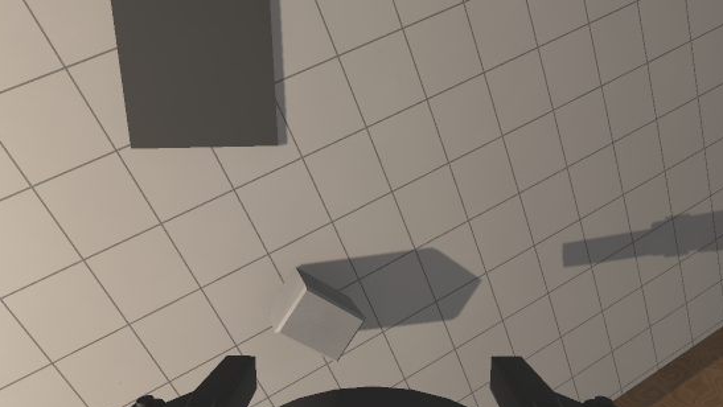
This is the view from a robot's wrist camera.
Distance from the jaw tips to the tile near <197, 73> along the approach axis? -> 2.4 inches
Shift needed to aim at the tile near <197, 73>, excluding any forward motion? -> 3.1 inches left, then 4.5 inches up
which direction should the robot hand go, and how much, to face the block near <315, 315> straight on -> 1.1 inches left, then 0.1 inches up
Left or right of the gripper: the surface at <722, 118>? -> Right
My fingers vs the surface at <454, 288>: how far apart, left to right? -> 2.0 inches right
How far ahead along the tool axis is the block near <315, 315> from the TCP? -> 2.0 inches
